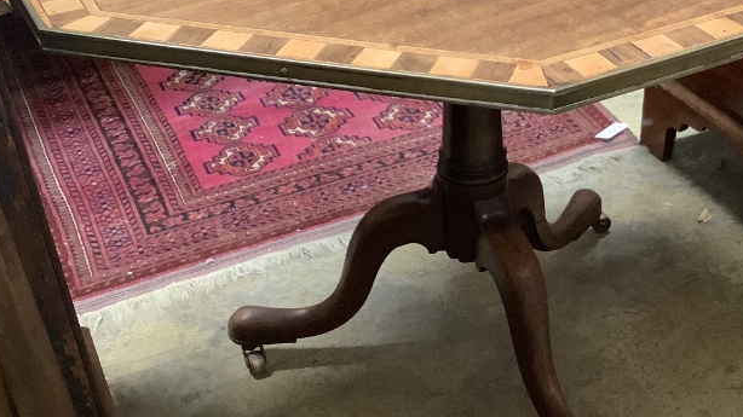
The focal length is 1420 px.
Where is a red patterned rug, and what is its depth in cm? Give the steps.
Pixel: (226, 161)
Edge pixels: (38, 175), (633, 140)
Span in the image = √((633 − 38)² + (175 − 140)²) = 596 px
True span ≈ 98.1 cm
Distance = focal length × true span / span in the image = 1420 × 98.1 / 596 = 233.7 cm
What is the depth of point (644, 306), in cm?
200.6
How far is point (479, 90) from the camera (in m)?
1.218
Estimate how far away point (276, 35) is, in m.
1.270
